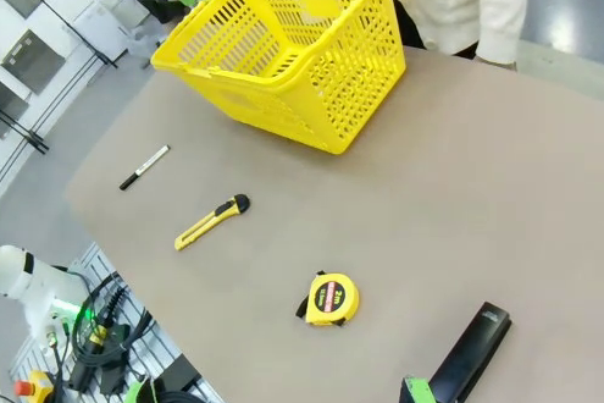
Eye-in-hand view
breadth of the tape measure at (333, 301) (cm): 6.0
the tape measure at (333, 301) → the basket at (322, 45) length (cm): 28.9
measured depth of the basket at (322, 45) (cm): 45.7
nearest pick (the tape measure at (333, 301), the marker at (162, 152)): tape measure
